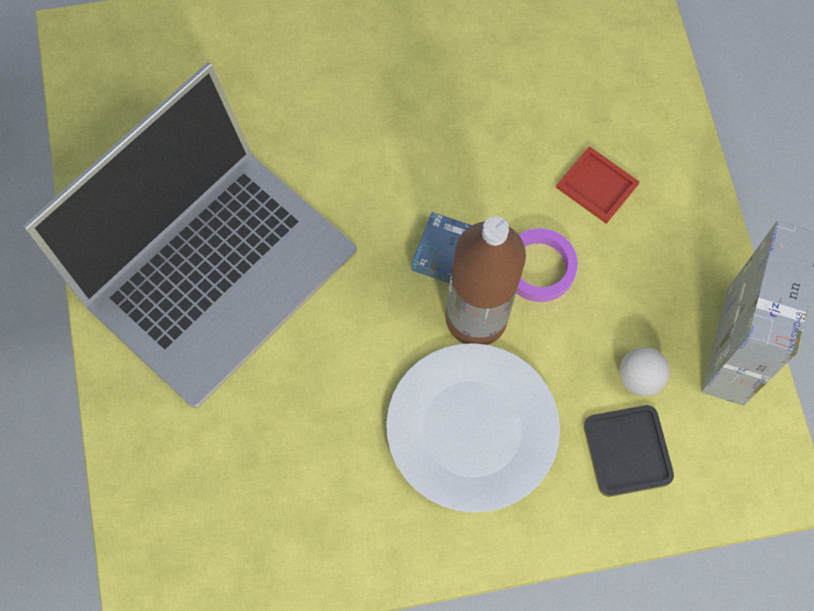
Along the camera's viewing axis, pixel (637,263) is 1.82 m out.
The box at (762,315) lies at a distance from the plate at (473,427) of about 0.42 m.
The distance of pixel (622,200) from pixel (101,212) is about 0.73 m.
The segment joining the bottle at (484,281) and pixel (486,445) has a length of 0.28 m.
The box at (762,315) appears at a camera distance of 1.54 m.
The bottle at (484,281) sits 1.55 m from the camera.
